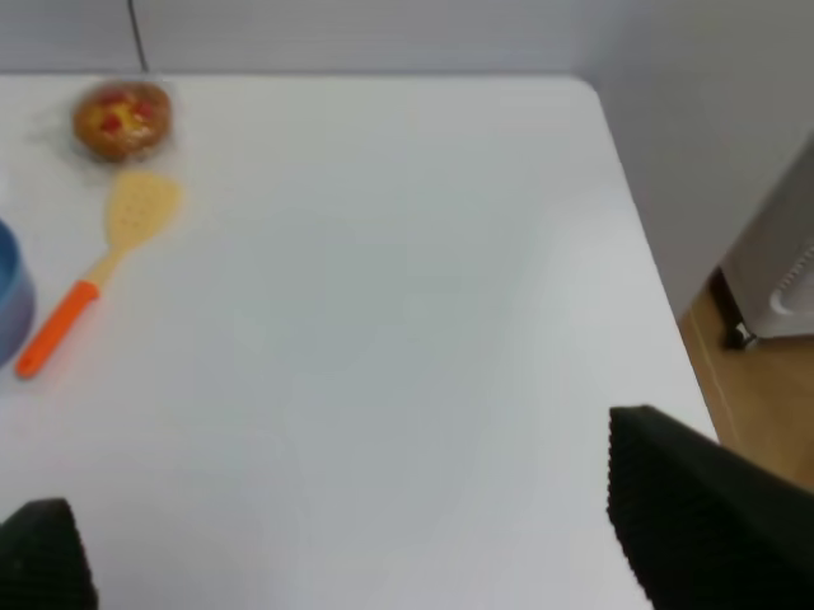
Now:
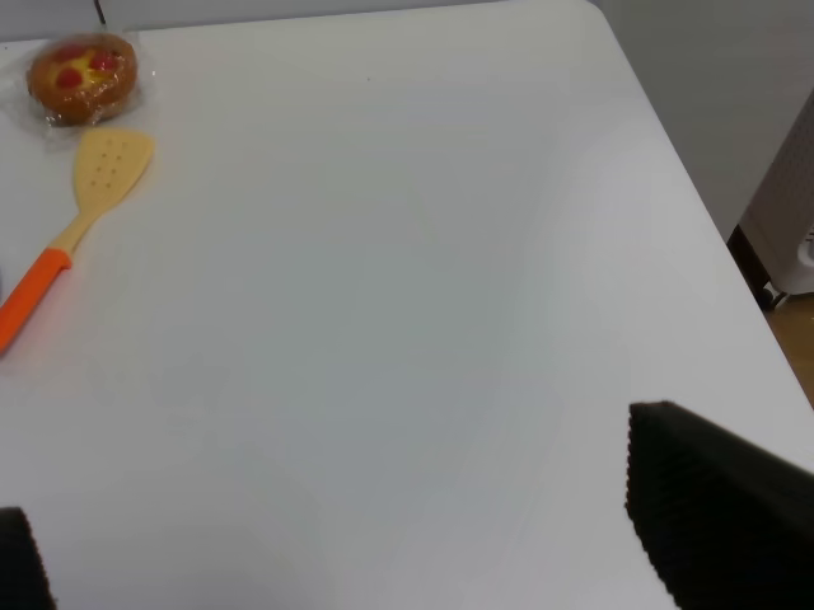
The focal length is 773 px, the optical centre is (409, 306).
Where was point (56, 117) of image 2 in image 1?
[94, 156]
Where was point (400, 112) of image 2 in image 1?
[401, 176]
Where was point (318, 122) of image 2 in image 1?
[327, 179]
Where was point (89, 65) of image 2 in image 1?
[129, 112]
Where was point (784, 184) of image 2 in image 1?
[763, 236]
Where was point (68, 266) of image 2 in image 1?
[97, 296]
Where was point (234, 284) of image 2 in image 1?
[241, 327]
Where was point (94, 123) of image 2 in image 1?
[129, 164]
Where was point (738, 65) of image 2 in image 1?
[717, 143]
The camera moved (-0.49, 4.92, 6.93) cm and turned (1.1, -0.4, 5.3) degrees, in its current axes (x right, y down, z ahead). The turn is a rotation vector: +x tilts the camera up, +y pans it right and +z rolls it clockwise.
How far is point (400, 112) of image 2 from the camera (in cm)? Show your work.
Same point in image 1: (401, 176)
Lens distortion: small
Without the rotation = (401, 176) rotated by (-1.1, 0.4, -5.3) degrees = (395, 192)
Shift in y = 192 - 112 = 80 px
Pixels from centre = 192 - 306 = -114 px
Depth = (focal length * move down - pixels from centre * move ahead) / shift = (773 * 4.92 - (-114) * 6.93) / 80 = (3803.16 - (-790.02)) / 80 = 4593.18 / 80 = 57.4 cm
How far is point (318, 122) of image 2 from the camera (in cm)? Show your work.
Same point in image 1: (327, 179)
Lens distortion: small
Without the rotation = (327, 179) rotated by (-1.1, 0.4, -5.3) degrees = (322, 202)
Shift in y = 202 - 122 = 80 px
Pixels from centre = 202 - 306 = -104 px
Depth = (focal length * move down - pixels from centre * move ahead) / shift = (773 * 4.92 - (-104) * 6.93) / 80 = (3803.16 - (-720.72)) / 80 = 4523.88 / 80 = 56.5 cm
